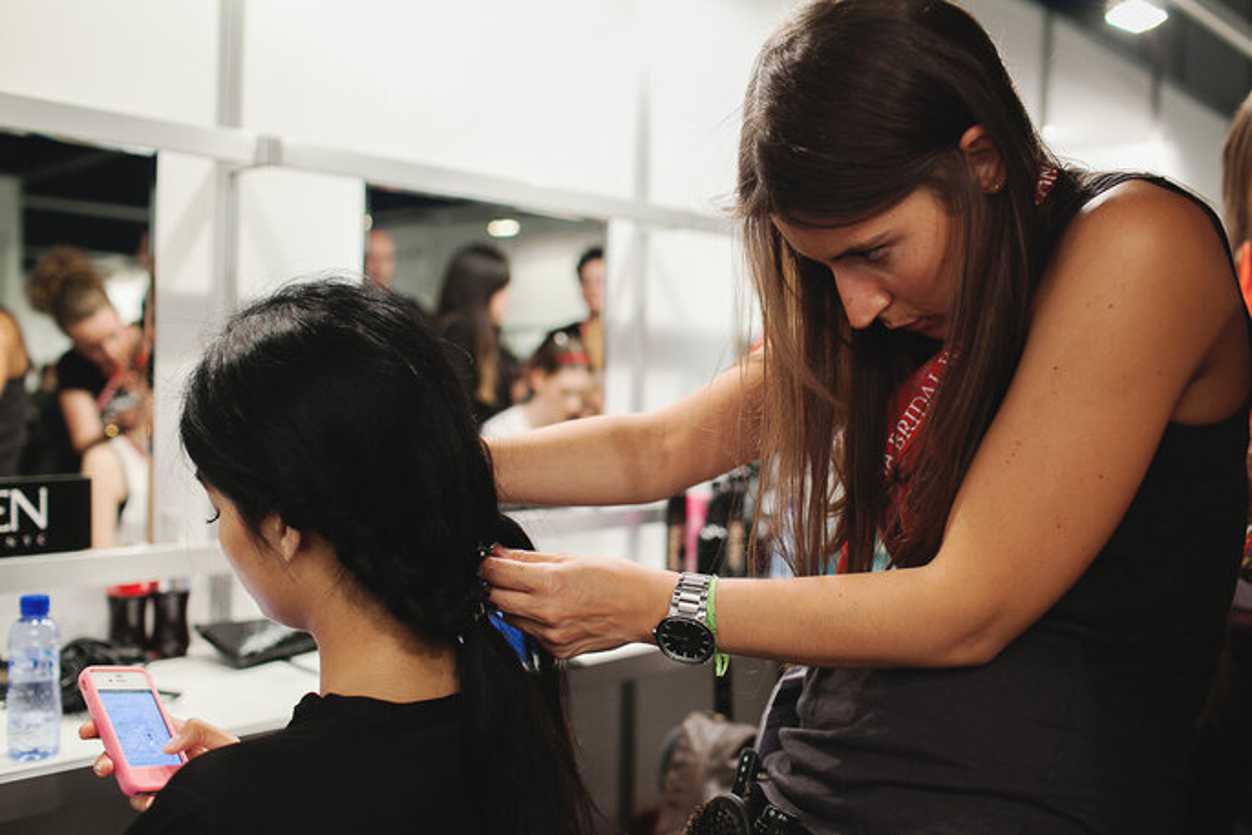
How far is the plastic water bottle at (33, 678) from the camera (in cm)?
160.7
